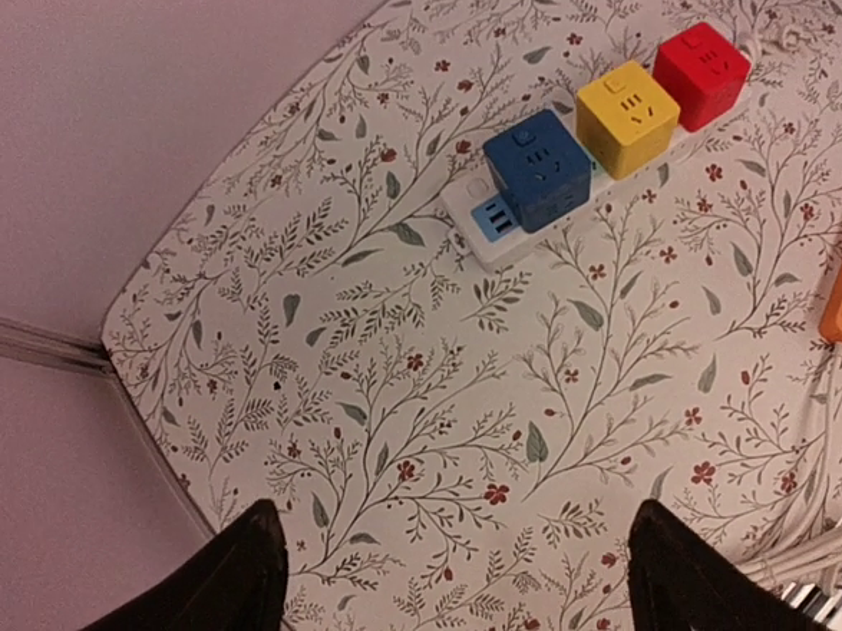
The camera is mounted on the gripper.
Because of the yellow cube at x=626, y=114, which side of the frame is the safe lane, right or left?
=> left
Do you disagree or agree: the gripper isn't to the right of the blue cube at x=540, y=168 in the wrist camera image.
=> agree
I want to add a text label beside the blue cube at x=540, y=168 on its side away from the gripper. Should it go to the right or left of the blue cube at x=540, y=168?
=> right
Suppose the yellow cube at x=626, y=114 and the white power strip at x=469, y=192 switched positions. On which side of the white power strip at x=469, y=192 would the yellow cube at x=626, y=114 then be, left or right?
=> left
